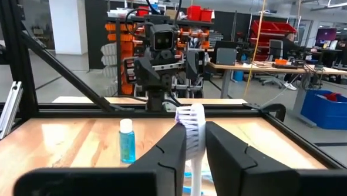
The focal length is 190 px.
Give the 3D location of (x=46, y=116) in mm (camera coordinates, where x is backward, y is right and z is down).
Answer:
(-539, -359, 52)

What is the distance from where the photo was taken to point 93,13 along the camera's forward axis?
3.621 metres

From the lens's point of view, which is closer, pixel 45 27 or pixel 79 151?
pixel 79 151

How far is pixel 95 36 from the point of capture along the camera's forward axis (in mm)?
3735

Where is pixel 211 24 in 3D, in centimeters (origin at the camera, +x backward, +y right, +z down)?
(-201.4, 40.6, -79.7)

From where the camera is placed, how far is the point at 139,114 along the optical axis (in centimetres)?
57.0

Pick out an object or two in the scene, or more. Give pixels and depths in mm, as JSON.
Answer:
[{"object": "white toothbrush", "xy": [193, 126], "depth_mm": 97}]

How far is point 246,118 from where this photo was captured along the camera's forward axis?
614 mm

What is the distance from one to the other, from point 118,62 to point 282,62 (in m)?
2.095

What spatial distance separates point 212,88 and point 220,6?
2.316 meters

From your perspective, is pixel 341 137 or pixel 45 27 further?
pixel 45 27

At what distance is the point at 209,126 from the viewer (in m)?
0.099

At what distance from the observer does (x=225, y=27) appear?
4583mm

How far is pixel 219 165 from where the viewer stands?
8.1 centimetres

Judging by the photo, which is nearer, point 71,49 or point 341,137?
point 341,137

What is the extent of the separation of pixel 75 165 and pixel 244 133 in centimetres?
41.9

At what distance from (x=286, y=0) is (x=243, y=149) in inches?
225.41

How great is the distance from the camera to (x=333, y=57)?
12.486 ft
